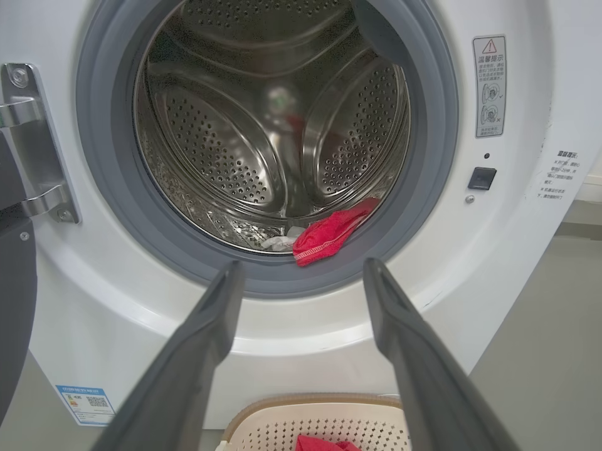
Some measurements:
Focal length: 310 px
Along the viewing direction, how far away is pixel (x=582, y=356)? (Unit: cm) Round it. Number only.

71

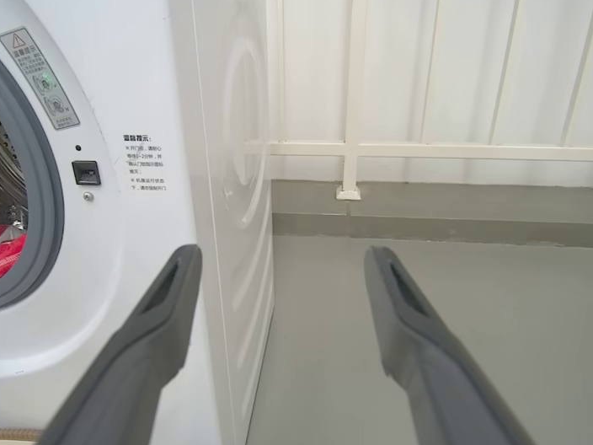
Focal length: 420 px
Along the viewing direction, how far away is the cream railing located at (x=488, y=152)? (Unit: cm) Round it. Number only.

127

